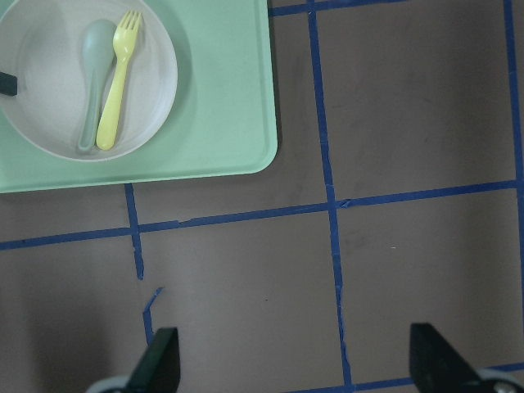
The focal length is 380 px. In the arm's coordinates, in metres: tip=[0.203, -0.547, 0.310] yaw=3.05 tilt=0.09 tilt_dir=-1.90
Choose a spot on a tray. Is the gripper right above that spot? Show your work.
Tray: at (219, 130)
Where the gripper would land: (270, 239)
Error right in the picture ≈ -0.060 m
Error up in the picture ≈ 0.136 m
Picture right, in the arm's axes = (cos(yaw), sin(yaw)) = (cos(3.05), sin(3.05)) = (-0.996, 0.091)
Picture up, in the arm's axes = (-sin(yaw), cos(yaw)) = (-0.091, -0.996)
Move = error right × picture right + error up × picture up = -0.060 × (-0.996, 0.091) + 0.136 × (-0.091, -0.996) = (0.047, -0.141) m
Goal = tip + move = (0.203, -0.547) + (0.047, -0.141) = (0.250, -0.688) m
Distance to move = √(0.047² + (-0.141)²) = 0.149 m
Lined up (within 0.02 m)? 0.149 ≥ 0.02, so no
